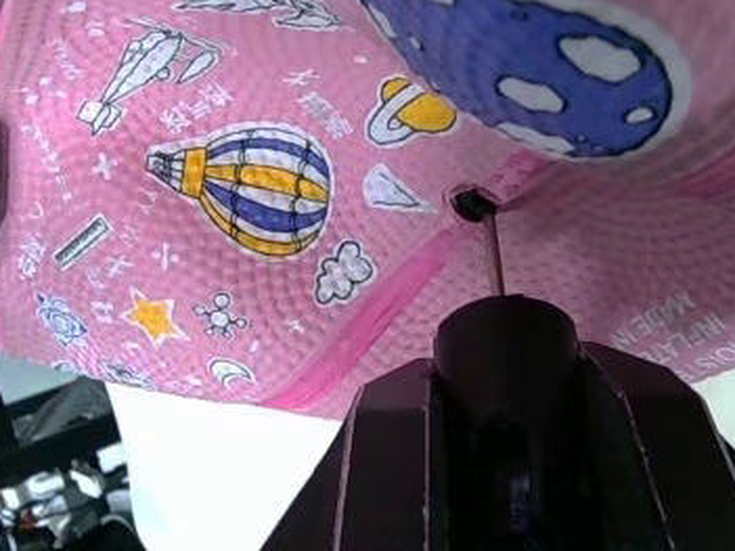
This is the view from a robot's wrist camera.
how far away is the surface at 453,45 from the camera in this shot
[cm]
Roughly 5.8cm.

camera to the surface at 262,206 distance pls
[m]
It's about 0.121m away.

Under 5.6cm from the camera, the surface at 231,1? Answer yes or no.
No.

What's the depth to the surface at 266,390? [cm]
The surface at 266,390 sits about 13.9cm away.

